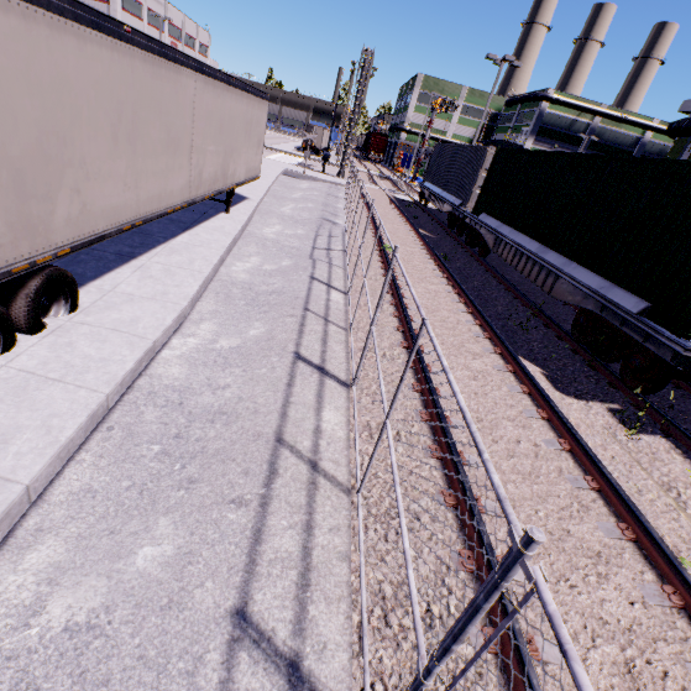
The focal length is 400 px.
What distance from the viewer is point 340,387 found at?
6013 millimetres

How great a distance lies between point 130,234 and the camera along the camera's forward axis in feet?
30.6

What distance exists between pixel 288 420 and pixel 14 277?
389 centimetres

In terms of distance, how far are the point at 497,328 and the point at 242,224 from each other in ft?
27.2

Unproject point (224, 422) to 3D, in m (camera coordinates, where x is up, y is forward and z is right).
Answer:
(-0.99, 4.95, -1.56)

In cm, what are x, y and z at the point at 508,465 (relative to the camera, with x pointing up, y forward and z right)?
(-155, 509, 208)

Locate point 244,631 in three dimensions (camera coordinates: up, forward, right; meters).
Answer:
(-2.11, 2.79, -0.75)

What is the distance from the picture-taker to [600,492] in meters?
5.05

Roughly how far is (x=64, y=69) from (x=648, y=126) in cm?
7559

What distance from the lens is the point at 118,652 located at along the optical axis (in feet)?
8.15

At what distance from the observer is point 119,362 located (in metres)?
4.95

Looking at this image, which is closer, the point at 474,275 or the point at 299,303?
the point at 299,303

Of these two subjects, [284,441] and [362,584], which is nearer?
[362,584]

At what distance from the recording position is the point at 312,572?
131 inches

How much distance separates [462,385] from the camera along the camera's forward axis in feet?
22.1

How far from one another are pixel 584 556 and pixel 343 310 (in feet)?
19.9

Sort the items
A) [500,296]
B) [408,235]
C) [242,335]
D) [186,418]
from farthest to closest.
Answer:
1. [408,235]
2. [500,296]
3. [242,335]
4. [186,418]

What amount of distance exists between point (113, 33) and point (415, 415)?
6590 mm

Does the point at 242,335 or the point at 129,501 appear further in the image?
the point at 242,335

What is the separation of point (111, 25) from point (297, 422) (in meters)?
5.87

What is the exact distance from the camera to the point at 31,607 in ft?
8.73

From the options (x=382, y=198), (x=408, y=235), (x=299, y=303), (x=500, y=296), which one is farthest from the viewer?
(x=382, y=198)

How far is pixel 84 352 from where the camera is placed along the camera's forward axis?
4.94 metres
